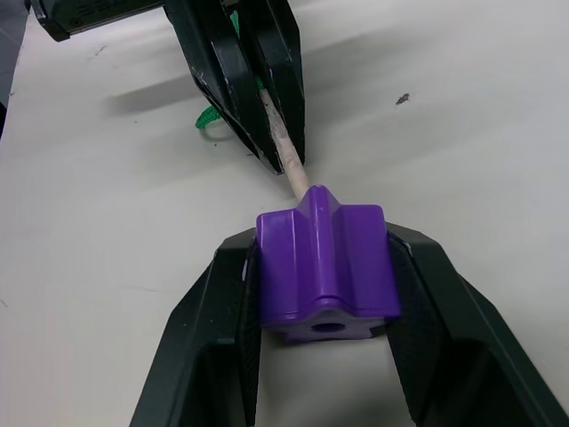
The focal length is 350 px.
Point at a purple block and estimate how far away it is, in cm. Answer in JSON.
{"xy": [326, 273], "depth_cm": 6.9}
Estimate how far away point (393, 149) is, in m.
0.121
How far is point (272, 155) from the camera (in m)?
0.101
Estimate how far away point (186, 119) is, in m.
0.143
